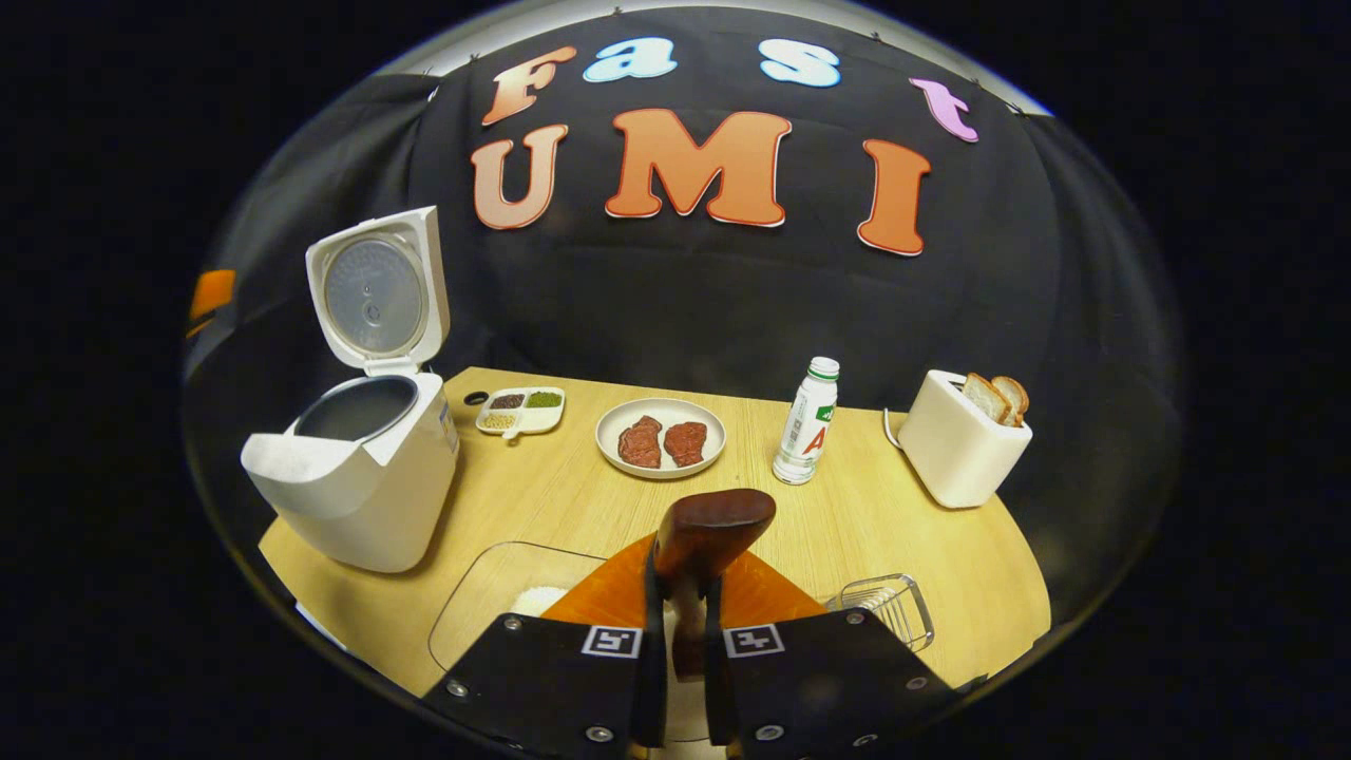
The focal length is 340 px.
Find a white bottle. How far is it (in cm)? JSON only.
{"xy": [814, 404], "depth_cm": 37.9}
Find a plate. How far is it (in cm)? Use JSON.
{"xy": [668, 410], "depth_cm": 58.5}
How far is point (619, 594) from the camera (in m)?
0.088
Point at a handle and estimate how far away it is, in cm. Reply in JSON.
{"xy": [715, 524], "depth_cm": 7.7}
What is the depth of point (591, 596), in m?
0.086
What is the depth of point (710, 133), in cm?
47.4
